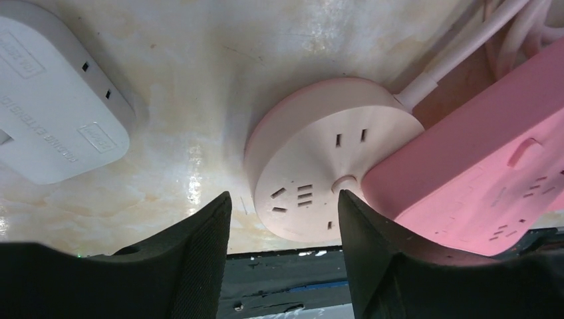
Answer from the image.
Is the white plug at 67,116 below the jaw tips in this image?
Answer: no
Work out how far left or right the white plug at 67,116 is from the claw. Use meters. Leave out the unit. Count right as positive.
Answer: -0.084
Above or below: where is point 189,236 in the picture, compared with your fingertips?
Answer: below
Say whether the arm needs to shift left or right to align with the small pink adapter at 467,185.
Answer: right
